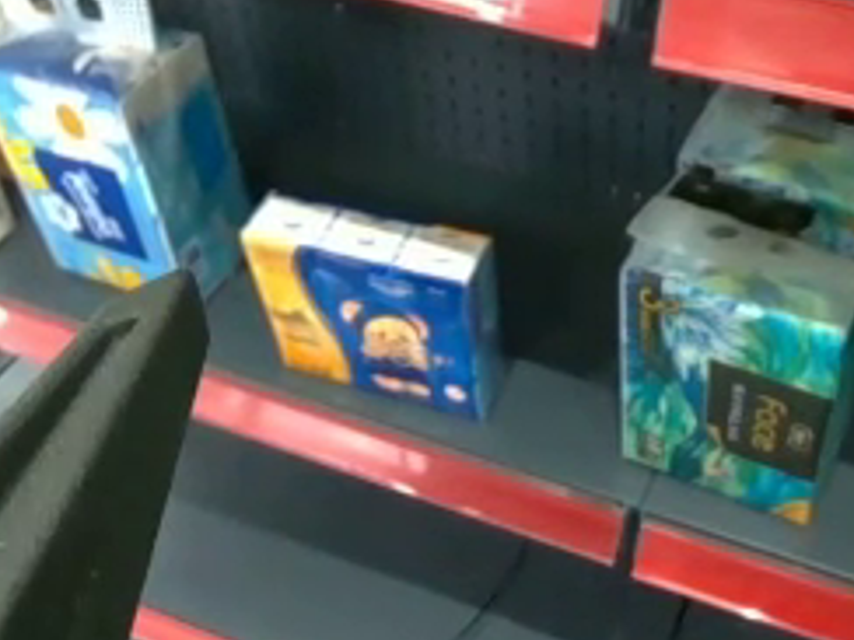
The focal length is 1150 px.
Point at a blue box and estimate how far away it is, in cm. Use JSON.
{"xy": [103, 117], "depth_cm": 72.6}
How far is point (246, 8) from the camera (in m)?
0.923
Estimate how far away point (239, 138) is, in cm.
97.0
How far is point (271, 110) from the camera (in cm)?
98.8
